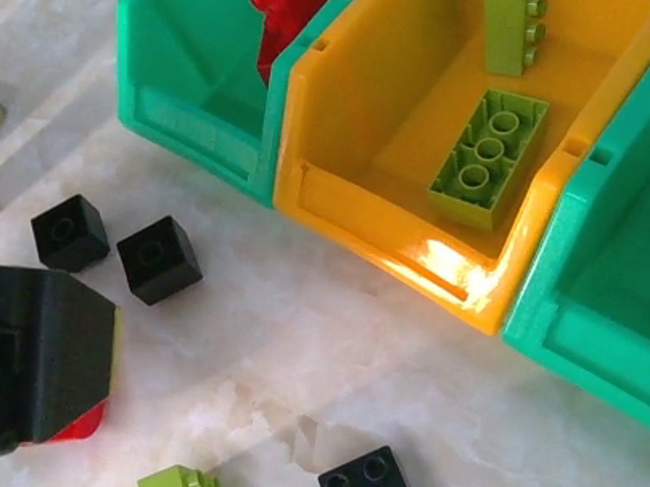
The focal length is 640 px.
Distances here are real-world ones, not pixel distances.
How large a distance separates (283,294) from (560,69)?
0.597ft

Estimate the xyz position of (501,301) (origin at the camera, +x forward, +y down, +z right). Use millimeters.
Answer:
(235, 22, 66)

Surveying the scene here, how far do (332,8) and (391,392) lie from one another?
0.170 m

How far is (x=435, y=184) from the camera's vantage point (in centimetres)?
28.8

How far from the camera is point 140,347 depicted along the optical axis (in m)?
0.320

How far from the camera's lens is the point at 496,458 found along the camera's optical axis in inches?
9.81

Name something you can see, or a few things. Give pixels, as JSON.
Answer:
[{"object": "containers", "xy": [366, 180]}]

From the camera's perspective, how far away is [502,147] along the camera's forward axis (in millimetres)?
288

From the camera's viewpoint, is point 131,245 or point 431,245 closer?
point 431,245

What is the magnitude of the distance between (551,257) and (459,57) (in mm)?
168

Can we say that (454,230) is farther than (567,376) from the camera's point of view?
Yes

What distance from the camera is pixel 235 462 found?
10.91 inches

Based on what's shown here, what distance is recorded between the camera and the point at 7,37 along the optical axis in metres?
0.482

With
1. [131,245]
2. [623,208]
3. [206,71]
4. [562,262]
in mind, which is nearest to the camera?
[562,262]

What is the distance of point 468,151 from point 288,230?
0.099m

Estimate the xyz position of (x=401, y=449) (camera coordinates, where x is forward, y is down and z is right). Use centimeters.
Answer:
(26.1, 8.7, 3.2)

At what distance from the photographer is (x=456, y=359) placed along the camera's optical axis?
0.898 feet

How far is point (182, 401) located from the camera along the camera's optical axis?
299mm
